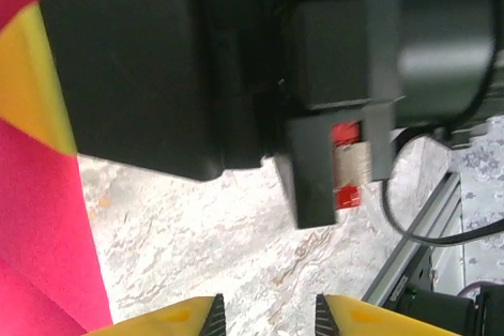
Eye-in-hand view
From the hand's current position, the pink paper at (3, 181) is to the left.
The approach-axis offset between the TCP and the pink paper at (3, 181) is 3.9 cm.
